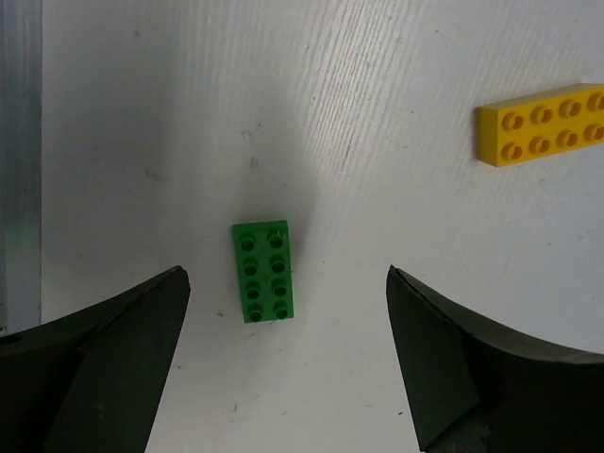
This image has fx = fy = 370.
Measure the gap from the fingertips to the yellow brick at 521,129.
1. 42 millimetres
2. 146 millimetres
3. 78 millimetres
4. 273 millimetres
2. 146 millimetres
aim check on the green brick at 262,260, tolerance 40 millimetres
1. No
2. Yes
1. No
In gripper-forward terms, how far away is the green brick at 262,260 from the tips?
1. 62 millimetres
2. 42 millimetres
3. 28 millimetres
2. 42 millimetres
